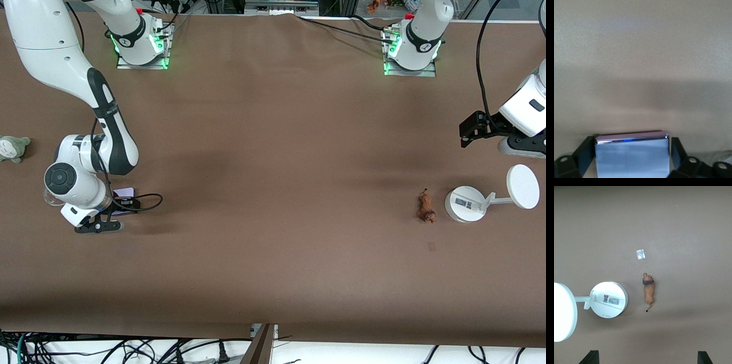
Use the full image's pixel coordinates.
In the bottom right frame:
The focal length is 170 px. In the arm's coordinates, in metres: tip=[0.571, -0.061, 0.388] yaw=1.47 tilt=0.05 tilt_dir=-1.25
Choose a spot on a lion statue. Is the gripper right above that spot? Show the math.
Lion statue: pixel (648, 291)
Going straight down, the gripper lands at: (662, 297)
Offset right in the image ≈ -0.038 m
Offset up in the image ≈ 0.026 m
Image right, in the arm's axes = (cos(yaw), sin(yaw)) = (cos(1.47), sin(1.47)) = (0.101, 0.995)
Image up, in the arm's axes = (-sin(yaw), cos(yaw)) = (-0.995, 0.101)
Move = offset right · image right + offset up · image up = -0.038 · (0.101, 0.995) + 0.026 · (-0.995, 0.101) = (-0.030, -0.035) m
Target = tip + move = (0.571, -0.061) + (-0.030, -0.035) = (0.541, -0.096) m
Distance to move = √((-0.030)² + (-0.035)²) = 0.046 m
Lined up (within 0.02 m)? 0.046 ≥ 0.02, so no
